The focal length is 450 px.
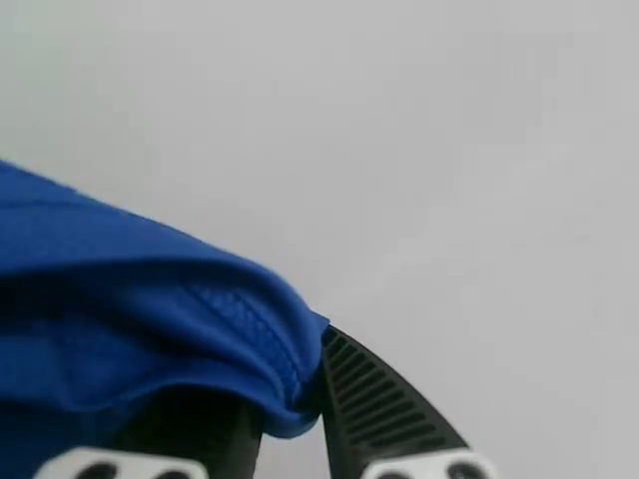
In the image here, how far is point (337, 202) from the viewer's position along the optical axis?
0.513m

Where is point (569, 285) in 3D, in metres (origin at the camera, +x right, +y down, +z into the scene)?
(0.272, 0.052, 0.513)

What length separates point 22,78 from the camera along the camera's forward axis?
0.457 metres

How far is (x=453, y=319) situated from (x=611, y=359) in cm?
16.7

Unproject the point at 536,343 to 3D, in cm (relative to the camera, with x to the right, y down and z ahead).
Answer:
(23.4, 11.7, 51.1)

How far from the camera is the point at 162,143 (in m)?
0.491

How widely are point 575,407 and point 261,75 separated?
1.601ft

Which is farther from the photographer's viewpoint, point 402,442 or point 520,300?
point 520,300

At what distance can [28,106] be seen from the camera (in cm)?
46.9

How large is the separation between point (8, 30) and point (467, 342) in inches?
22.89

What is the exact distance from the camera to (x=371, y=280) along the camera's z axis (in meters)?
0.532

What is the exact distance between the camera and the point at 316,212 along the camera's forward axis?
0.516 m

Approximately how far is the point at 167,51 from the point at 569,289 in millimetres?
506

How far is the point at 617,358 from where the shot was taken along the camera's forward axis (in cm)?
48.5

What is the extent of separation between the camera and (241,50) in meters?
0.464

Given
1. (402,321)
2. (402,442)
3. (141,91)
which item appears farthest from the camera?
(402,321)

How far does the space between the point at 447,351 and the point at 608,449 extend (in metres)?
0.190

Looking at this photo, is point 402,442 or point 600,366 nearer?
point 402,442

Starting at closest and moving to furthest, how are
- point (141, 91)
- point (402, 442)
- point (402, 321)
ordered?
point (402, 442), point (141, 91), point (402, 321)

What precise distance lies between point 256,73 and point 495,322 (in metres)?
0.386

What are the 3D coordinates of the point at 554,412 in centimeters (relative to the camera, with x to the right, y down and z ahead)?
(24.3, 18.7, 48.9)

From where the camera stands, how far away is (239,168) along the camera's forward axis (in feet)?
1.642
